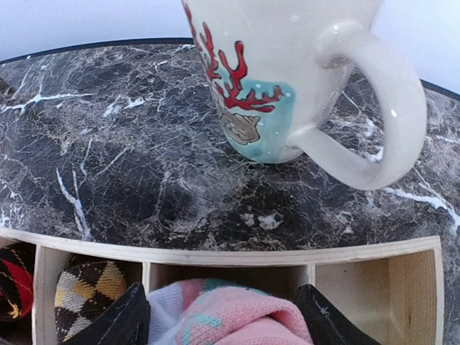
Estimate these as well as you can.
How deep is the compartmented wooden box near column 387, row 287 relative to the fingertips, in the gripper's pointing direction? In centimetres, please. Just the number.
2.4
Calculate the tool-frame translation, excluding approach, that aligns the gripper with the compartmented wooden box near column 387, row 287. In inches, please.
4.5 to the right and 1.6 down
